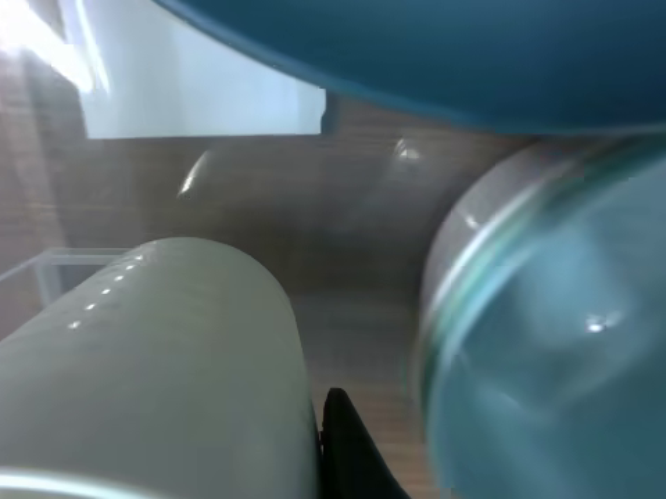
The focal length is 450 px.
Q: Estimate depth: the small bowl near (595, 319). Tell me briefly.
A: From the viewpoint of this photo, the small bowl near (595, 319) is 5.6 in away.
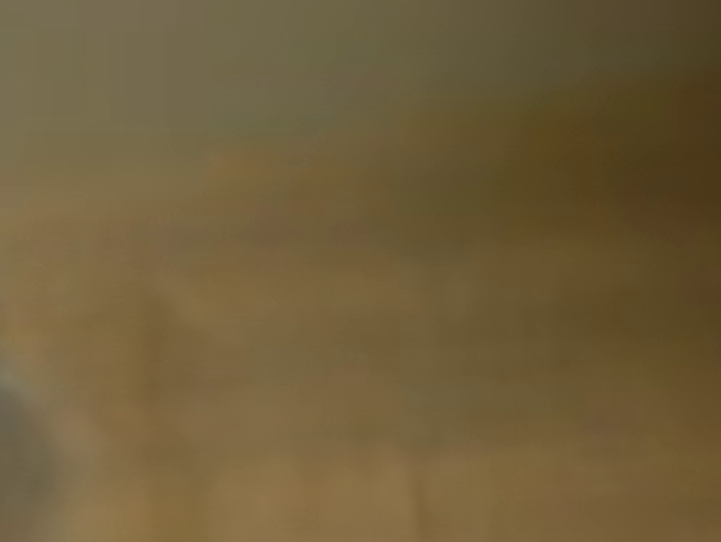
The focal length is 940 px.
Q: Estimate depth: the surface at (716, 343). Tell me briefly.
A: From the viewpoint of this photo, the surface at (716, 343) is 20.2 in away.
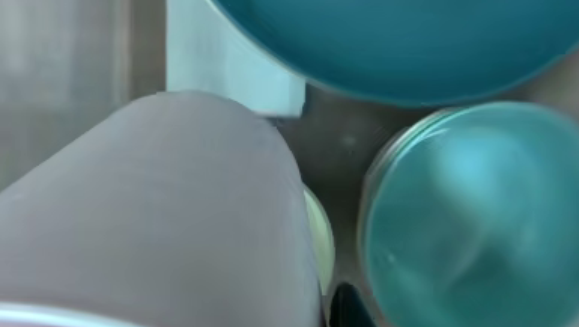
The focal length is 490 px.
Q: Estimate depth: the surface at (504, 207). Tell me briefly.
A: From the viewpoint of this photo, the surface at (504, 207) is 10.5 in away.
